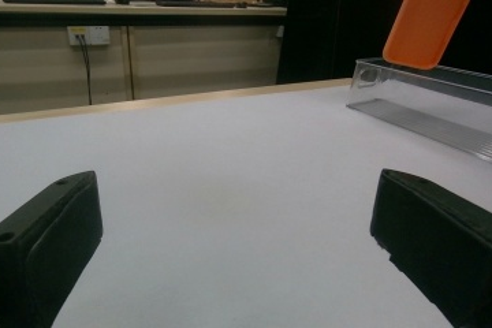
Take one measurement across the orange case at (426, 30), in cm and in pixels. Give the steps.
Actual span ~ 7.2 cm
Edge pixels: (397, 18), (450, 40)
Apparent span = sqrt((450 - 397)**2 + (40 - 18)**2) = 57 px
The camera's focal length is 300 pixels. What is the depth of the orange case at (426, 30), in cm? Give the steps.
Depth = focal length * actual span / apparent span = 300 * 7.2 / 57 = 37.9 cm
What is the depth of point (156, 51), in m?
1.513
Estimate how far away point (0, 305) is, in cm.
6.2
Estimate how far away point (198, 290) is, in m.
0.181
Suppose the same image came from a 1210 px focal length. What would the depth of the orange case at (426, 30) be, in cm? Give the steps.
Depth = focal length * actual span / apparent span = 1210 * 7.2 / 57 = 152.8 cm
